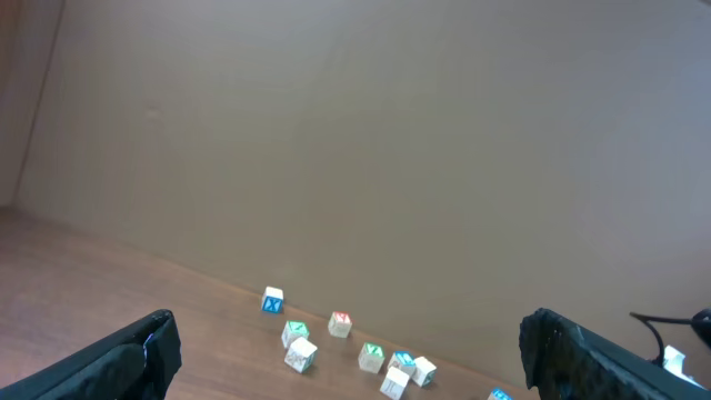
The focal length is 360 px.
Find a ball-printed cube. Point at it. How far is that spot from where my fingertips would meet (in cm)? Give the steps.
Where the fingertips would meet: pixel (353, 328), depth ≈ 9.5 cm
Ball-printed cube: pixel (302, 349), depth ≈ 50.4 cm
Ahead = object depth - fingertip depth = 50.4 - 9.5 = 40.9 cm
Right of the fingertips ≈ -7.5 cm
Down from the fingertips ≈ 17.4 cm
Straight-line distance = √(ahead² + right² + down²) = √(40.9² + (-7.5)² + 17.4²) = 45.1 cm
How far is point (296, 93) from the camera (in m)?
0.586
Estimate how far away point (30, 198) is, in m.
0.611
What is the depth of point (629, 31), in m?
0.577
